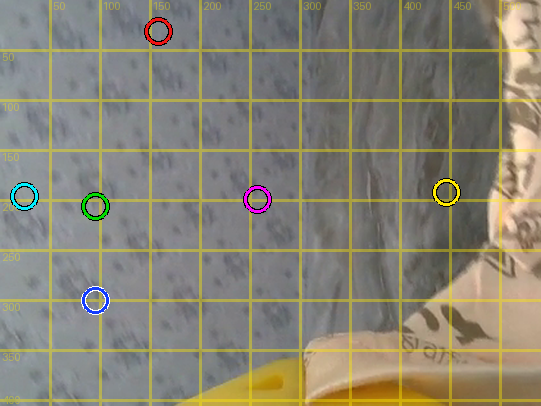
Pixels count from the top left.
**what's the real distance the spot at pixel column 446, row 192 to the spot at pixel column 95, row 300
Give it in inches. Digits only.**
15.7

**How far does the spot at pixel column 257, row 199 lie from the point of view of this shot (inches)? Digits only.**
28.1

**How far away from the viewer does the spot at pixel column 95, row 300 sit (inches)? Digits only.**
21.9

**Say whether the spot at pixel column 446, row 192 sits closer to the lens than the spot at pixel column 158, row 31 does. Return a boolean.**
true

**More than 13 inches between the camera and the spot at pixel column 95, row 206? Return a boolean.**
true

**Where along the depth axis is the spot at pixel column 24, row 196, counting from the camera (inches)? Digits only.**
21.2

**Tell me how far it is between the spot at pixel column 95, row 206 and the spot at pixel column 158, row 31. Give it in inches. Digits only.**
10.4

